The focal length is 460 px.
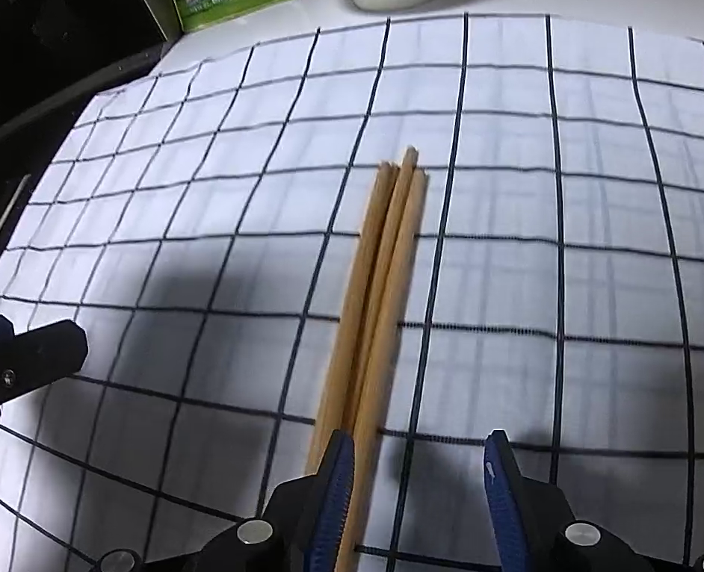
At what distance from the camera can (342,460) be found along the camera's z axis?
10.7 cm

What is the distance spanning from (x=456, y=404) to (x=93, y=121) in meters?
0.353

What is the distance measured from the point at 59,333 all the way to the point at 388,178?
0.474 ft

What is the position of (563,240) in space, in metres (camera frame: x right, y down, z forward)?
(0.080, -0.019, 0.163)

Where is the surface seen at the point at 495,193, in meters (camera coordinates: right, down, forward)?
(0.058, -0.039, 0.182)

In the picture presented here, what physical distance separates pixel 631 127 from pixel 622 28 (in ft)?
0.230

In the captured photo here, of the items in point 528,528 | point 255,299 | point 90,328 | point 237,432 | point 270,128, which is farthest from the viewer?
point 270,128

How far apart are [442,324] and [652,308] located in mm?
77

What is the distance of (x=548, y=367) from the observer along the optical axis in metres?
0.140

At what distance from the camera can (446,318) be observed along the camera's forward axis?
0.159 m

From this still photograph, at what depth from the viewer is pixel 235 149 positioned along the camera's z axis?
0.807ft

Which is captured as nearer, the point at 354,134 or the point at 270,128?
the point at 354,134

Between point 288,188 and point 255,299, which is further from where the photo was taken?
point 288,188

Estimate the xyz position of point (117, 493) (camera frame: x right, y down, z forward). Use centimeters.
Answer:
(-10.0, 8.1, 15.9)

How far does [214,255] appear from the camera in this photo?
20.7cm

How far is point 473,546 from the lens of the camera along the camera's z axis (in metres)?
0.117

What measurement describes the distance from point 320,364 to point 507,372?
6.5 cm

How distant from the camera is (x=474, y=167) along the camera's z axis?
0.192 meters

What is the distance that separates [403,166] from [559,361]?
0.108m

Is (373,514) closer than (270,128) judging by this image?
Yes

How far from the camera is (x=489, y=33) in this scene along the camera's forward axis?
0.227 meters

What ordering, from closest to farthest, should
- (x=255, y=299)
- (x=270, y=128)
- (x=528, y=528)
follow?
1. (x=528, y=528)
2. (x=255, y=299)
3. (x=270, y=128)

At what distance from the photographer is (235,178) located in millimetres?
233
